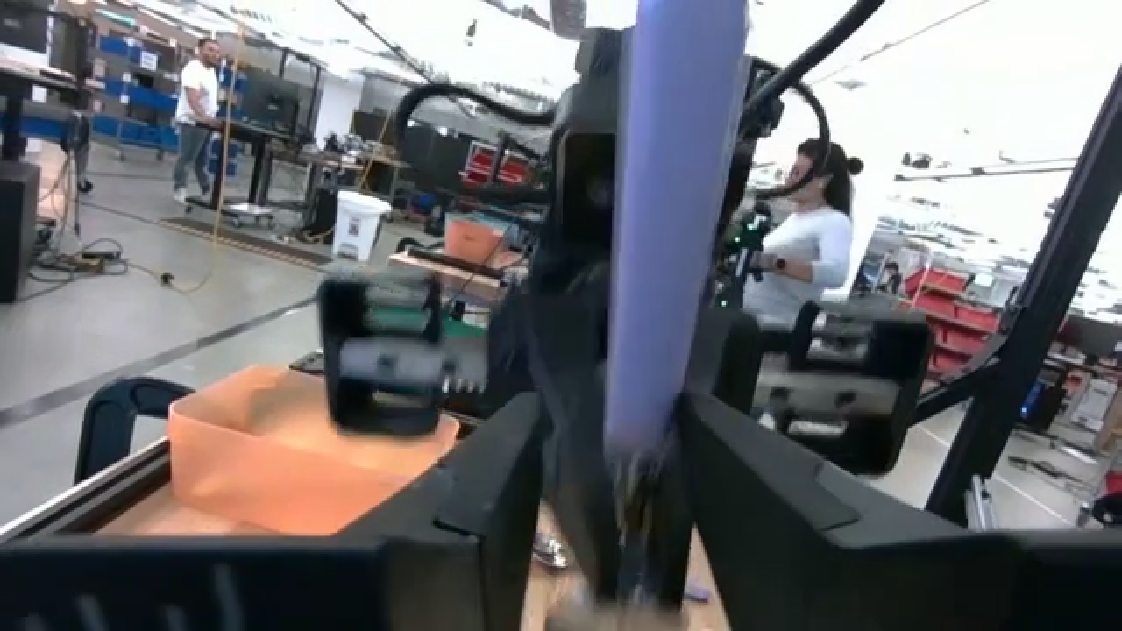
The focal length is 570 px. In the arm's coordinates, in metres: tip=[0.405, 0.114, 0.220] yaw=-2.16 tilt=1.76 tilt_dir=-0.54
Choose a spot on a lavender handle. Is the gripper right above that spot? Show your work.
Lavender handle: pixel (653, 421)
Spot straight below the gripper: (601, 473)
Error right in the picture ≈ 0.006 m
Error up in the picture ≈ -0.003 m
Picture right, in the arm's axes = (cos(yaw), sin(yaw)) = (cos(-2.16), sin(-2.16)) = (-0.556, -0.831)
Picture up, in the arm's axes = (-sin(yaw), cos(yaw)) = (0.831, -0.556)
Move = error right * picture right + error up * picture up = 0.006 * (-0.556, -0.831) + (-0.003) * (0.831, -0.556) = (-0.006, -0.003) m
Goal = tip + move = (0.405, 0.114) + (-0.006, -0.003) = (0.399, 0.111) m
Distance to move = sqrt((-0.006)^2 + (-0.003)^2) = 0.007 m
Lined up (within 0.02 m)? 0.007 < 0.02, so yes
